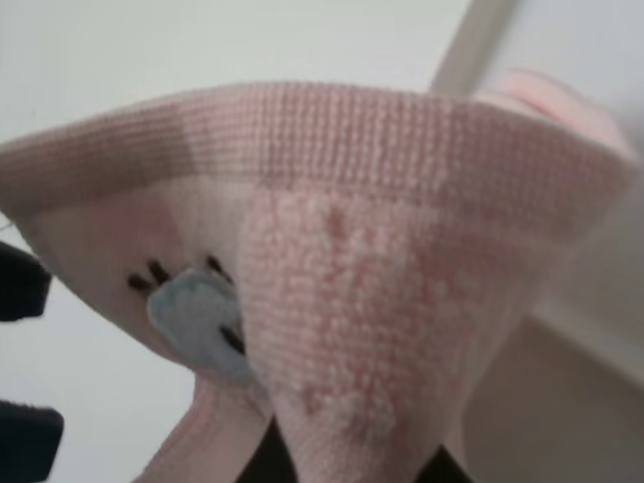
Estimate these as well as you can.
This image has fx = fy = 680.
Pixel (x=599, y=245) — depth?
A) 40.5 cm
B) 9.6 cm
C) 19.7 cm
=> C)
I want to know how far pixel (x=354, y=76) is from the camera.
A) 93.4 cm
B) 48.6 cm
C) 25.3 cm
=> C)
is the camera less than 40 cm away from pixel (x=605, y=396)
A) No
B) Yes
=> B)
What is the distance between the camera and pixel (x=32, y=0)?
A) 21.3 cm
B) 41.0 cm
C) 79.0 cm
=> B)
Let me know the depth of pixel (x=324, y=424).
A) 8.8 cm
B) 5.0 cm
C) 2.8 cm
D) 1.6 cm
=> A)
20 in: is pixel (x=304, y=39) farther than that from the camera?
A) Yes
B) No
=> B)
